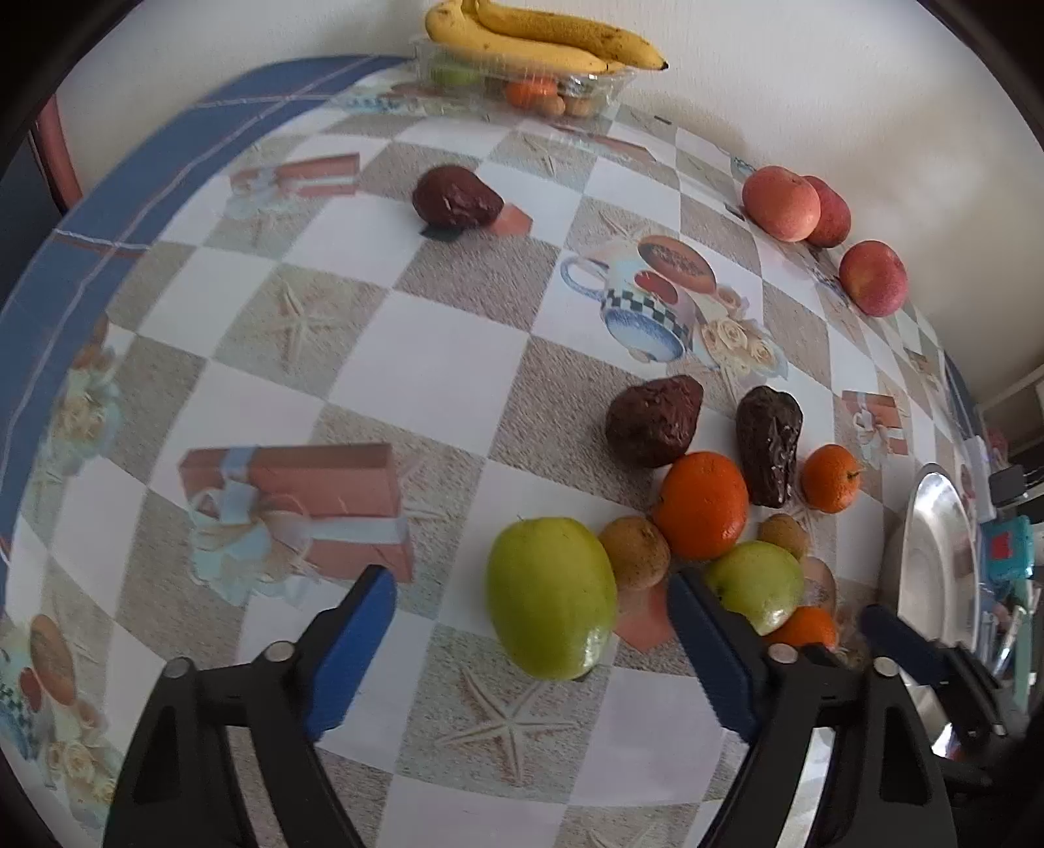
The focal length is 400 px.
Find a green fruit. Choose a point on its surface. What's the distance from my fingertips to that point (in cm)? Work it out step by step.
Where the fingertips would meet: pixel (528, 563), depth ≈ 13.1 cm
Green fruit: pixel (552, 597), depth ≈ 10.0 cm
Forward = object depth - fingertip depth = 10.0 - 13.1 = -3.1 cm
Right of the fingertips ≈ 0.6 cm
Down from the fingertips ≈ 0.1 cm
Straight-line distance = √(forward² + right² + down²) = √((-3.1)² + 0.6² + 0.1²) = 3.2 cm
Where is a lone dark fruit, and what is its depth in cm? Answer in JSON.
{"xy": [457, 199], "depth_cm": 15.6}
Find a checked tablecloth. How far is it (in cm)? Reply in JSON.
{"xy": [425, 366], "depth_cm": 15.2}
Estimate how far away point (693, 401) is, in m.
0.15
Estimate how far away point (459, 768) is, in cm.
10.8
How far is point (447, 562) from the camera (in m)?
0.13
